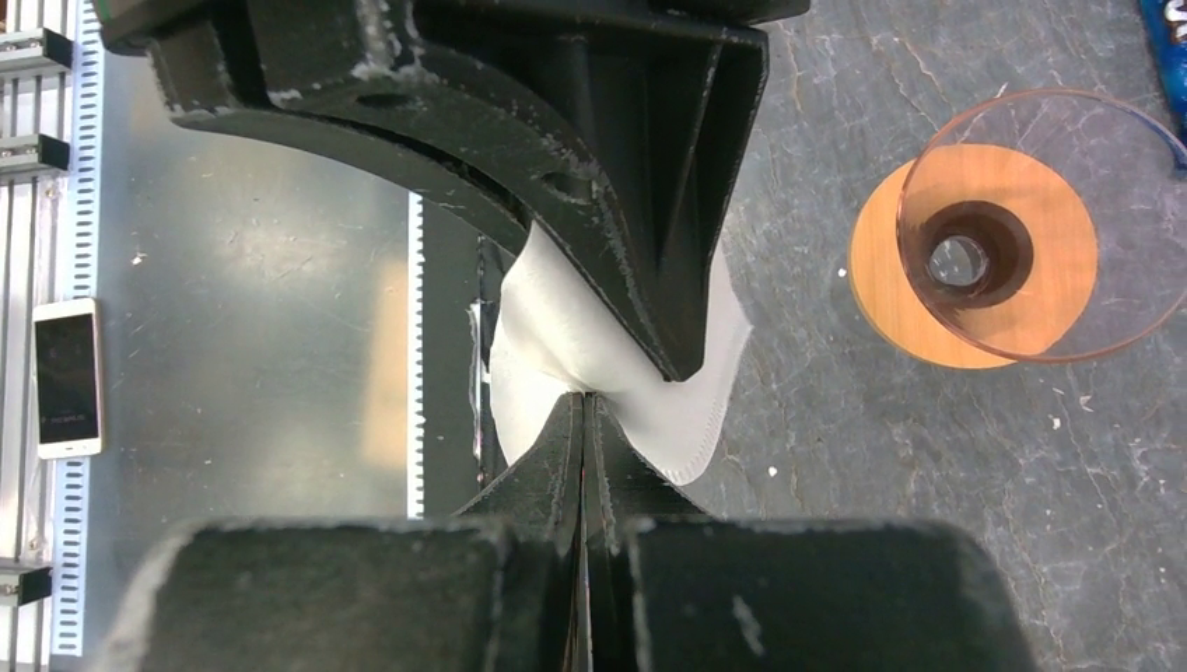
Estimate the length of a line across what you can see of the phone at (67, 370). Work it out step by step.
Real span ~ 15.5 cm
Edge pixels: (64, 302), (71, 457)
Span in pixels = sqrt((71 - 64)**2 + (457 - 302)**2) = 155 px
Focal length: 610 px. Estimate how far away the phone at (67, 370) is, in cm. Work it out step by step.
Depth = focal length * real span / span in pixels = 610 * 15.5 / 155 = 61.0 cm
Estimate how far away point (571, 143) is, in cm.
8.1
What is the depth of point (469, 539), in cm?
3.4
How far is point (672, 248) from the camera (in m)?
0.13
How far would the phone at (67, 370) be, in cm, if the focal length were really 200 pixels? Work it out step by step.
Depth = focal length * real span / span in pixels = 200 * 15.5 / 155 = 20.0 cm
